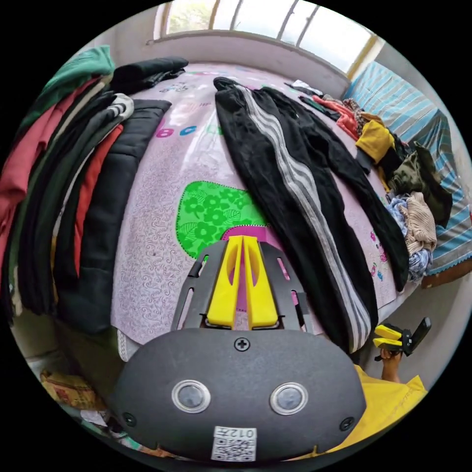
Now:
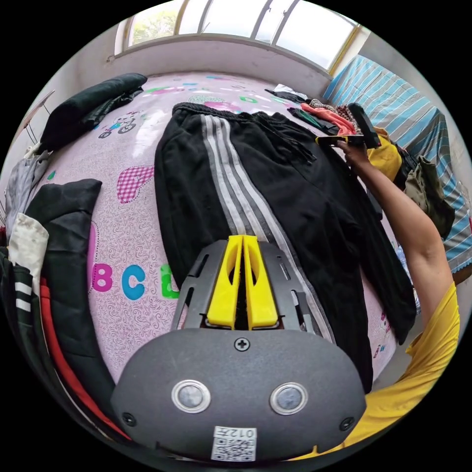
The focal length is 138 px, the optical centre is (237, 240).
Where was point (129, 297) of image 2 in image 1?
[181, 135]
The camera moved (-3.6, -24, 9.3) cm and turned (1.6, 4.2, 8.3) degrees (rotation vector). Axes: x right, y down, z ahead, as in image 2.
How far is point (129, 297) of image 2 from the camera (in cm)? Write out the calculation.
Same point in image 1: (181, 135)
Lens distortion: too large to triangulate
Depth ≈ 11.6 cm
